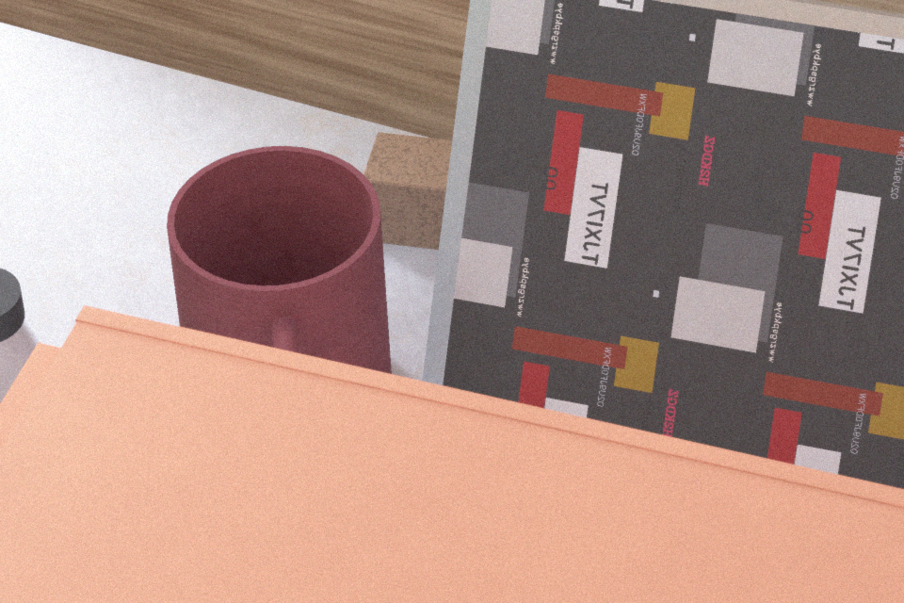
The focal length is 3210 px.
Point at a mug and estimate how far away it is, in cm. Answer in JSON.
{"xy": [279, 243], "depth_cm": 135.5}
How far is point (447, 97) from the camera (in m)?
1.510
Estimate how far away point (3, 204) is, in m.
1.449
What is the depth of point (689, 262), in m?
1.282
